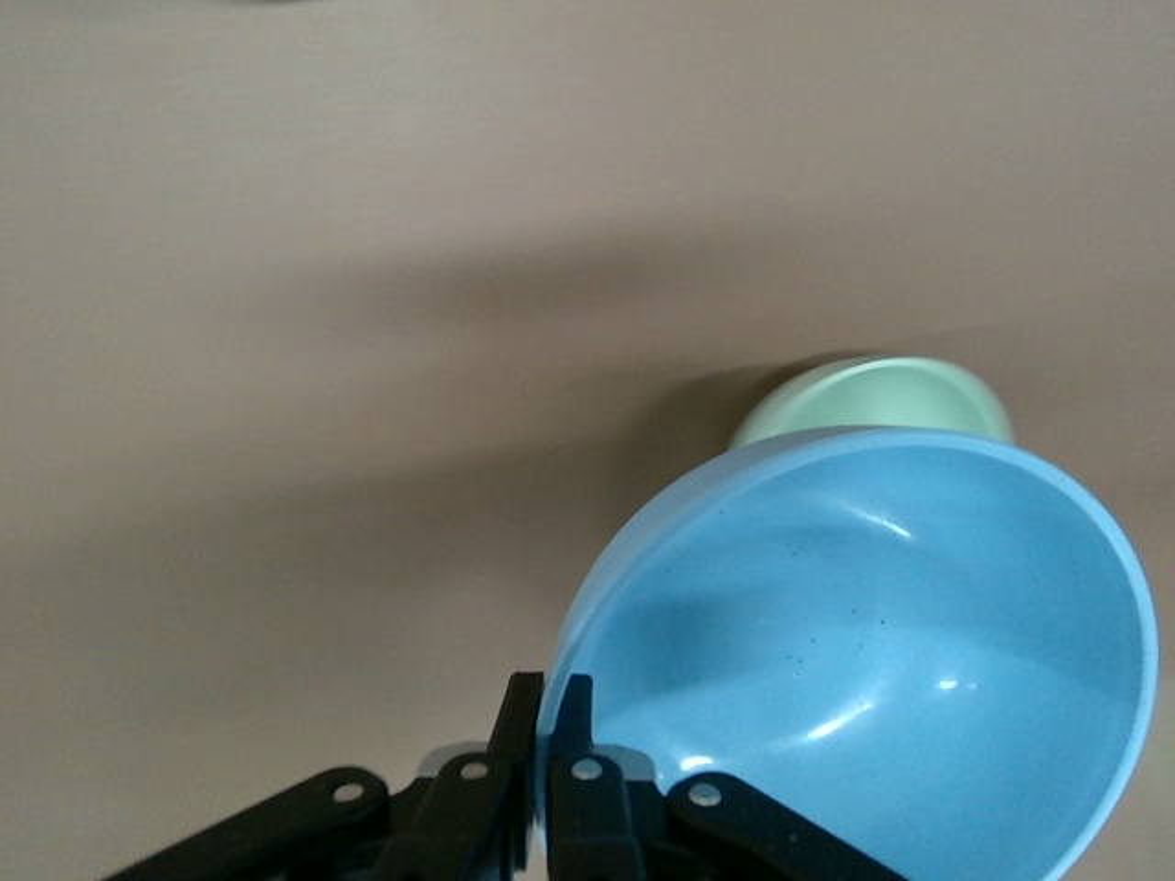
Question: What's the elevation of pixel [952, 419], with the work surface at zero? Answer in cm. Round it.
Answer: 2 centimeters.

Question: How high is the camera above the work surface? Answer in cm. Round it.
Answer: 32 centimeters.

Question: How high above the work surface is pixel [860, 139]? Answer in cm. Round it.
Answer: 0 centimeters.

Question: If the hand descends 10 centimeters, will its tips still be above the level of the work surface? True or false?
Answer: True.

